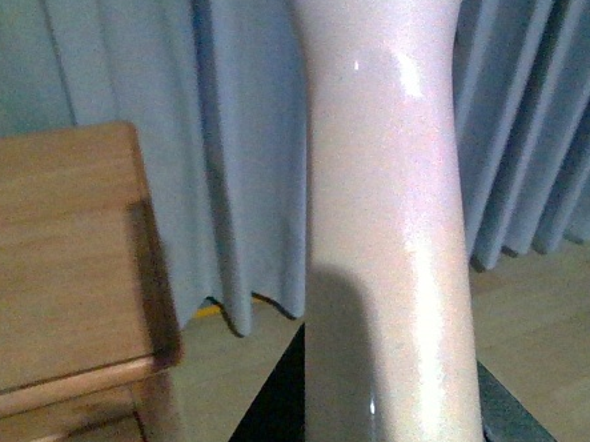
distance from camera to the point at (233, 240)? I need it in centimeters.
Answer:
94.2
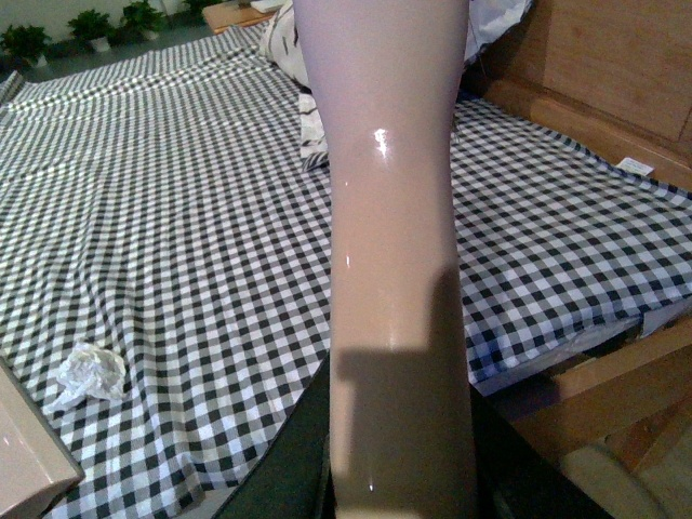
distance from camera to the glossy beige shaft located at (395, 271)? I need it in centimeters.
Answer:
7.1
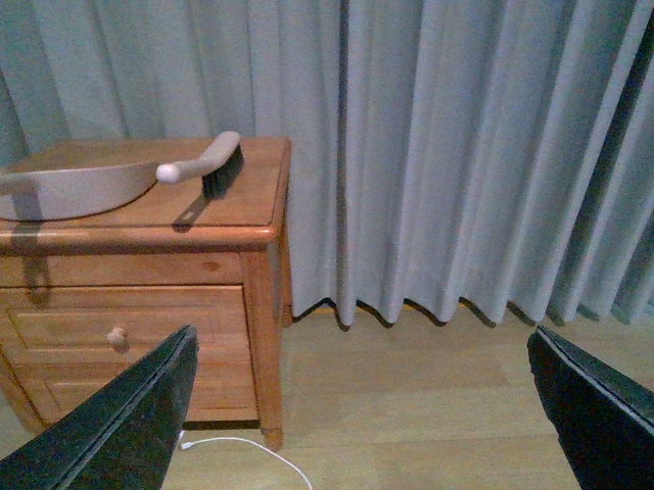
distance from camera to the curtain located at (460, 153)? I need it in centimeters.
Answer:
87.2
